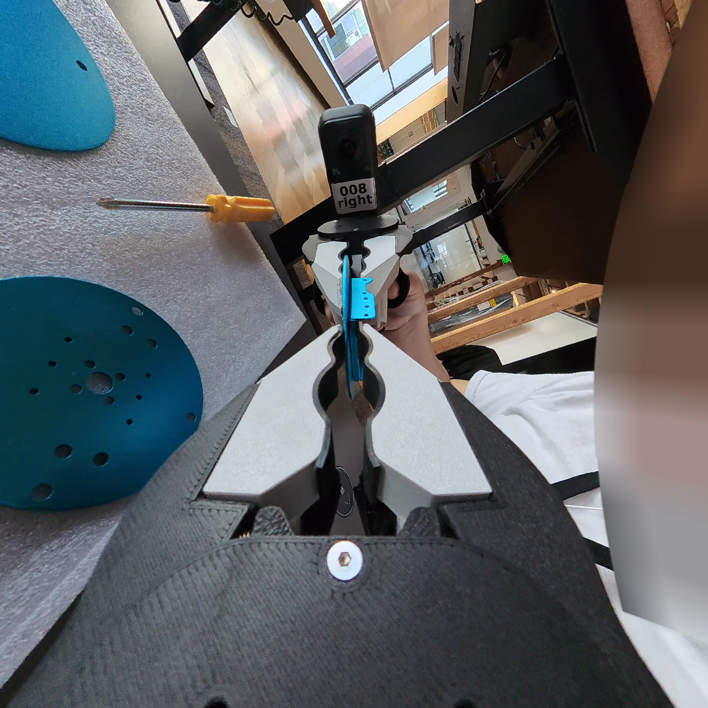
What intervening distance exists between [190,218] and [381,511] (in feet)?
0.717

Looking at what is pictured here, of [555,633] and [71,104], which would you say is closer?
[555,633]

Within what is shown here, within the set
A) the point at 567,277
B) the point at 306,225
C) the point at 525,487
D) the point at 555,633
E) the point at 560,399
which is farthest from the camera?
the point at 567,277

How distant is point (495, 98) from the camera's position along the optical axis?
1.608 feet

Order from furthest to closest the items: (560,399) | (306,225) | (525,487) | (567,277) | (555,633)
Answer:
(567,277)
(306,225)
(560,399)
(525,487)
(555,633)

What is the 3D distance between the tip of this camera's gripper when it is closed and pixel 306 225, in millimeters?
557

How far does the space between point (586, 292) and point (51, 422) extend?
3.909m

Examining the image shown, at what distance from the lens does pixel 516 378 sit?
37.9 centimetres

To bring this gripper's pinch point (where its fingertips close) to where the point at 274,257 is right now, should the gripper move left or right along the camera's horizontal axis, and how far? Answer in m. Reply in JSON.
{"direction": "left", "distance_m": 0.068}

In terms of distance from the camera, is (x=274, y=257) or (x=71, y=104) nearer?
(x=71, y=104)

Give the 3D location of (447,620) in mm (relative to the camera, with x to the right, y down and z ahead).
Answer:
(14, 39, 43)

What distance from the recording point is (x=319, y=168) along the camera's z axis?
3312 mm

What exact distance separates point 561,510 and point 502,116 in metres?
0.642

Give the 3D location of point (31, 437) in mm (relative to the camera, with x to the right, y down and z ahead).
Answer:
(-92, 24, 84)

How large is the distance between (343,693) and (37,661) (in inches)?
3.68

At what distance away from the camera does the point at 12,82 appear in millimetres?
115

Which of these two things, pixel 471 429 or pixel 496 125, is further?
pixel 496 125

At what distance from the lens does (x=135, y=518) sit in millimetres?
60

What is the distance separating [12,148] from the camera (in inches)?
4.25

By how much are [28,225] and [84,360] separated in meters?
0.051

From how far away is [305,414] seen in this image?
0.084 m

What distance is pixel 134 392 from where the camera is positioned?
11.3cm

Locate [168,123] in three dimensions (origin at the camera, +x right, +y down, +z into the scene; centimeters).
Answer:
(-11.9, -14.9, 19.1)

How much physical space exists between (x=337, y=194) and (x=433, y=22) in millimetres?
6417

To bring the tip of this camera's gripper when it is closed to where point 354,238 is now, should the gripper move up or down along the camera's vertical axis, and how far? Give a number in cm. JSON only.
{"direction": "up", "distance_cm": 8.3}

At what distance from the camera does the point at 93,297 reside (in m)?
0.112

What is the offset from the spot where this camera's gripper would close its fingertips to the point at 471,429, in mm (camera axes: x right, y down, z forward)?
(32, 35, -74)
